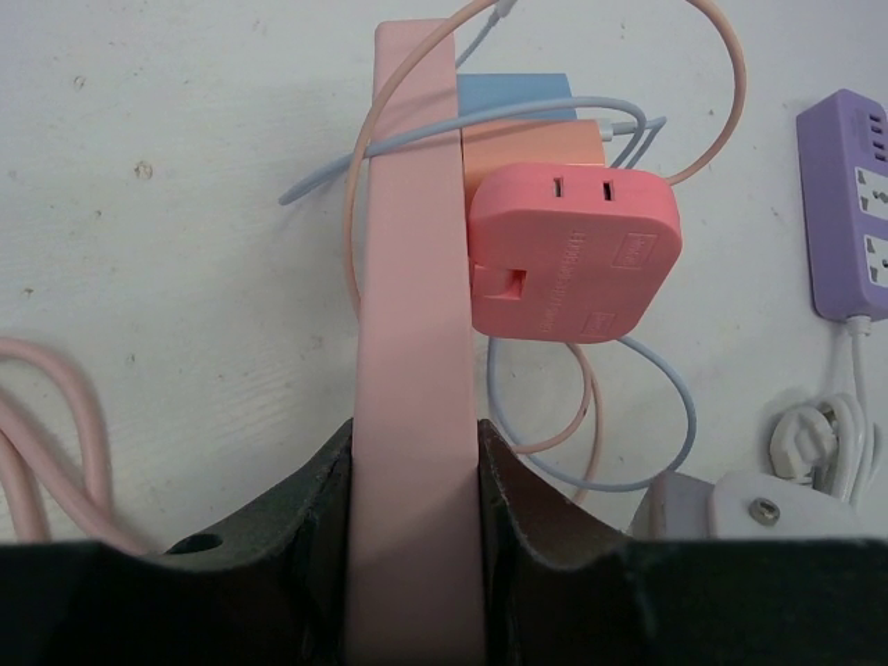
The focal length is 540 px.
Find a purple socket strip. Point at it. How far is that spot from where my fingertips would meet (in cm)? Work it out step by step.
Where the fingertips would meet: at (423, 426), depth ≈ 14.8 cm
Purple socket strip: at (847, 194), depth ≈ 34.8 cm
Ahead = object depth − fingertip depth = 34.8 − 14.8 = 20.0 cm
Right of the fingertips ≈ 26.5 cm
Down from the fingertips ≈ -11.7 cm
Straight-line distance = √(ahead² + right² + down²) = √(20.0² + 26.5² + (-11.7)²) = 35.2 cm
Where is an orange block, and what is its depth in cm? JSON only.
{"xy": [534, 146], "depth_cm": 15.7}
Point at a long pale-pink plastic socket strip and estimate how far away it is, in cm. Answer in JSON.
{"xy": [414, 208], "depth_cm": 14.3}
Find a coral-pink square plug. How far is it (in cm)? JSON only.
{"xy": [576, 250], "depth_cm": 14.0}
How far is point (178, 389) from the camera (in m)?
0.221
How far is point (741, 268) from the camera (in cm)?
34.3
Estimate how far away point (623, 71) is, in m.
0.343
